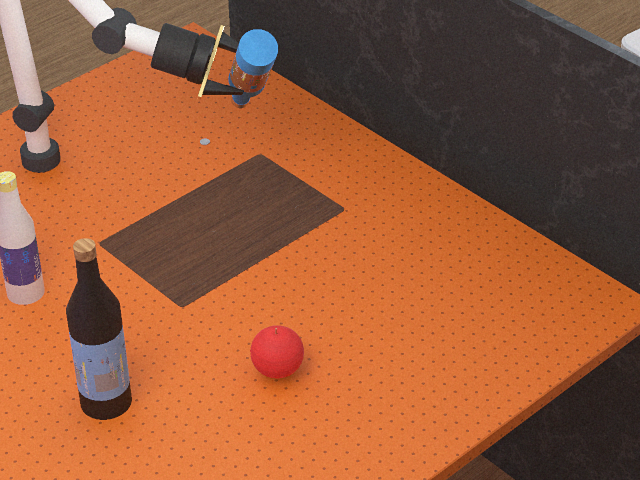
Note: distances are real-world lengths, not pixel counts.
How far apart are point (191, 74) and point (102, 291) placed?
451mm

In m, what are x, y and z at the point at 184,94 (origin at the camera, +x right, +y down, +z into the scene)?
(-0.253, -0.272, 2.927)

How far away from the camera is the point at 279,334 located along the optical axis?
2.315m

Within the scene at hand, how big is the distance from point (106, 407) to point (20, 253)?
30.5 cm

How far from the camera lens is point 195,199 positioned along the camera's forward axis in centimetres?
268.2

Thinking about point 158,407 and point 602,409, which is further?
point 602,409

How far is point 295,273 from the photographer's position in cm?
253.2

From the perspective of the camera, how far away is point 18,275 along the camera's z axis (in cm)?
244.3

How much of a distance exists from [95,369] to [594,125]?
903 millimetres

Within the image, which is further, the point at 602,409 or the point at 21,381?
the point at 602,409

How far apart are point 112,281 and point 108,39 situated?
387 mm

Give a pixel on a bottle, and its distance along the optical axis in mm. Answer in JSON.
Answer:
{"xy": [252, 65], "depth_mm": 2371}

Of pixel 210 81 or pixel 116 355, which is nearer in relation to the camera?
pixel 116 355

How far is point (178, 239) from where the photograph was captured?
2600 mm

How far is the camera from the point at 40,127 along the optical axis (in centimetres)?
270.1

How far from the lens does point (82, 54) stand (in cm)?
440.7

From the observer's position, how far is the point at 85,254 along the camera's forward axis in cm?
211.5

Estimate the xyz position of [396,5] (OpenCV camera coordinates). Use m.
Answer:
(0.136, -0.416, 2.779)
